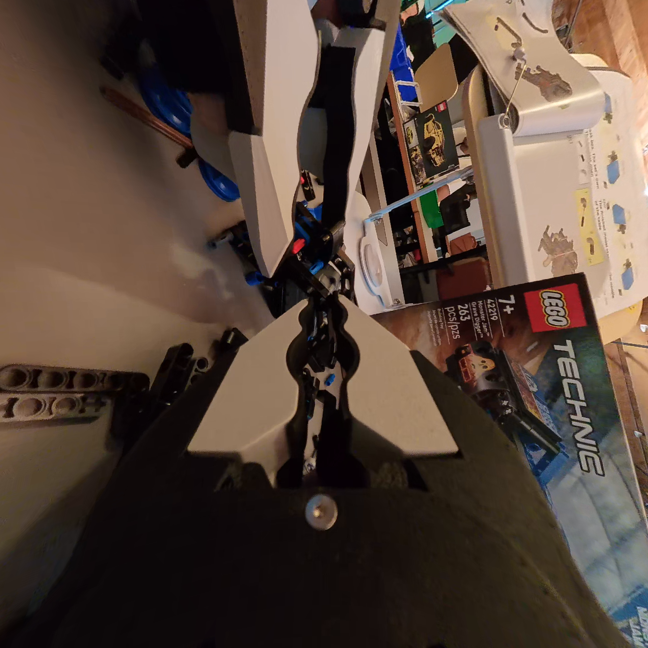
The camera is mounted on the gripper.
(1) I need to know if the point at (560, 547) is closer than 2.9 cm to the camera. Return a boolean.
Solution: false
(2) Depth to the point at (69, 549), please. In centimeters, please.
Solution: 8.4 cm
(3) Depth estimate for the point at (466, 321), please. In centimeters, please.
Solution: 21.4 cm
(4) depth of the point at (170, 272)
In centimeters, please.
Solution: 13.0 cm
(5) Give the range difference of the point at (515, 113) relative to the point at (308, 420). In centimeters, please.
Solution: 6.1 cm
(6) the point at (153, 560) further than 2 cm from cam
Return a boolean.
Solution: true
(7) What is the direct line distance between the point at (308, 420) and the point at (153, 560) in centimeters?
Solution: 15.7 cm
